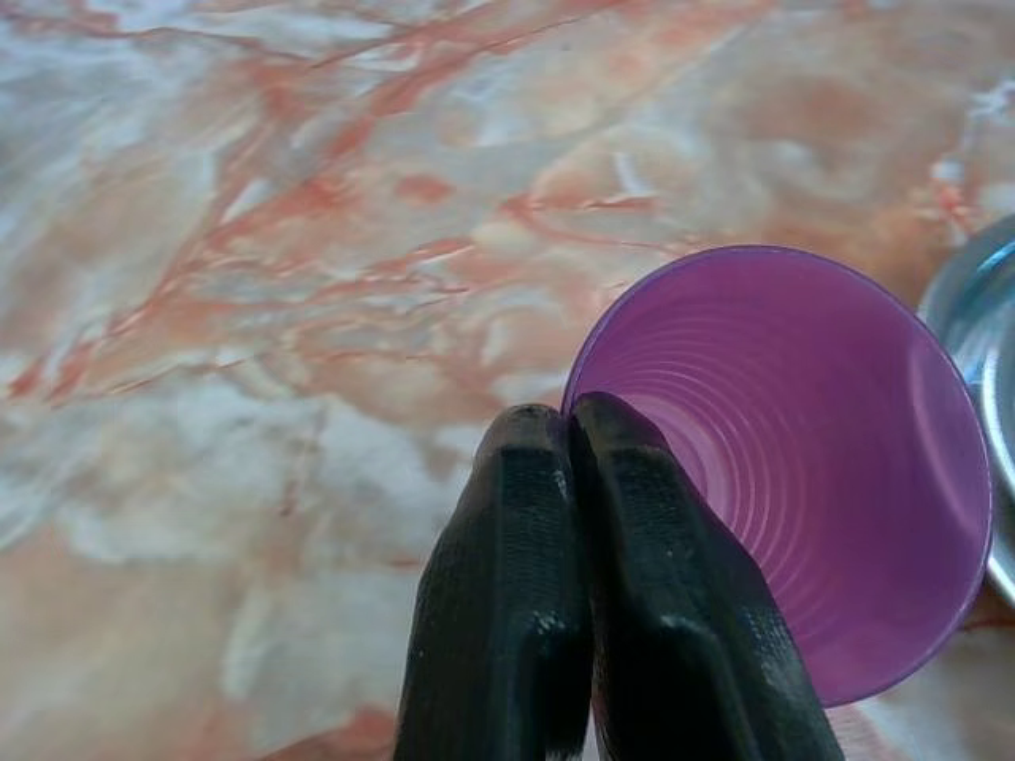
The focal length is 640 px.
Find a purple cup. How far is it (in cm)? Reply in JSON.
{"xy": [809, 403], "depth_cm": 13.9}
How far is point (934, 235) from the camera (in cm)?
24.5
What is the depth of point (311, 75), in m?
0.35
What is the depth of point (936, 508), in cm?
11.3
